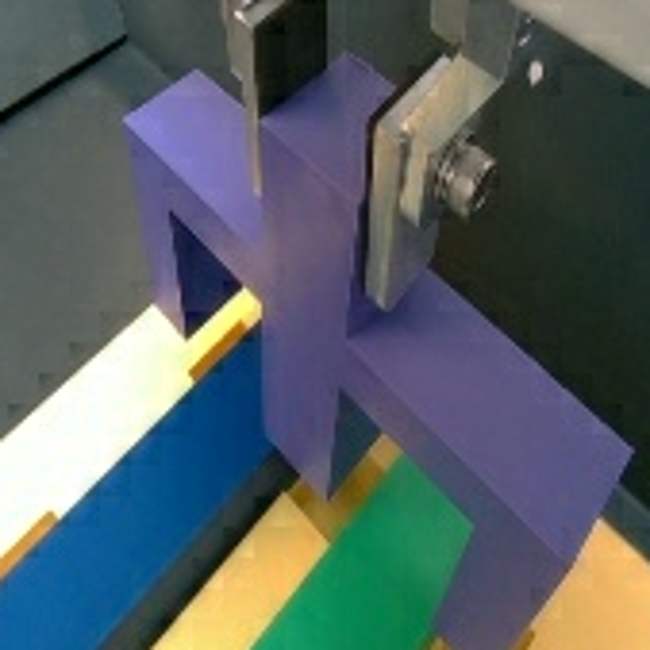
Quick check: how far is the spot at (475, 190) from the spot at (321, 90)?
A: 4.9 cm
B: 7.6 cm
A
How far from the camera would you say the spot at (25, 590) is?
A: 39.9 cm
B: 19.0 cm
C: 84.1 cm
B
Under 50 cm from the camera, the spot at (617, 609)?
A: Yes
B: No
A
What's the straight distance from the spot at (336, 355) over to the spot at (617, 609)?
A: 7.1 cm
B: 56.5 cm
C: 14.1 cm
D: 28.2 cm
C
